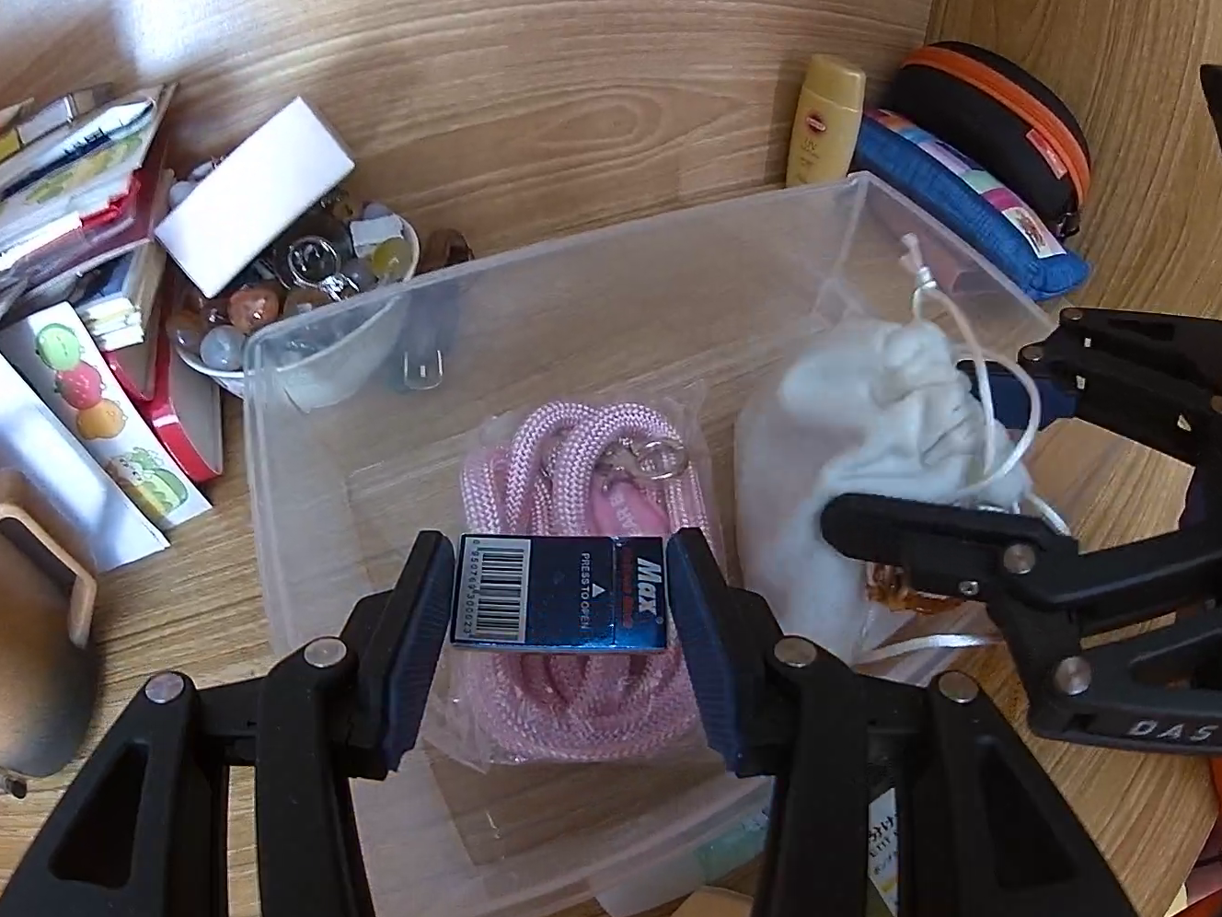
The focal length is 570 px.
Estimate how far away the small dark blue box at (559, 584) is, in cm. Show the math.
Physical span ≈ 2.5 cm
Edges: (558, 653), (561, 536)
Span in the image = √((561 − 558)² + (653 − 536)²) = 117 px
Depth = focal length × physical span / span in the image = 570 × 2.5 / 117 = 12.2 cm
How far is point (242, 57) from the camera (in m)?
0.154
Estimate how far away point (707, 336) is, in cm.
23.0
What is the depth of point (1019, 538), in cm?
8.5
